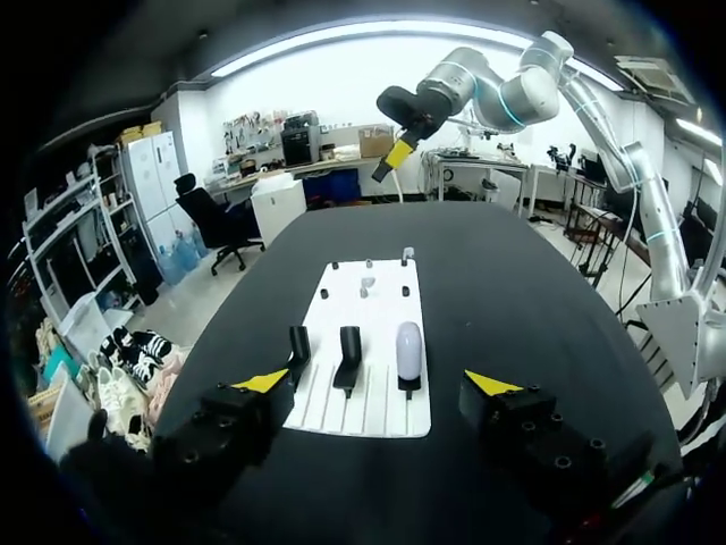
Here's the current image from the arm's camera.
Is it the case that the case near (408, 351) is closer to the camera than point (203, 253)?
Answer:
Yes
Please identify which of point (237, 337) and point (559, 393) is nearest the camera.
Answer:
point (559, 393)
Relative to the camera, is point (565, 329) nearer than point (259, 239)?
Answer:
Yes
Depth estimate for point (488, 233), please. Report lengths in millimetres.
Answer:
516
how far away is point (521, 379) from the camera in this shot
Report lengths in millimetres.
Answer:
218
Calculate the distance from point (488, 233) to the case near (408, 351). Report lengths in millimetres.
Answer:
431
Straight-line distance, point (559, 393) to point (203, 253)? Report lengths in millimetres.
Answer:
3427
Estimate the true distance between point (565, 329) and point (237, 337). Report lengths in millimetres.
Answer:
478
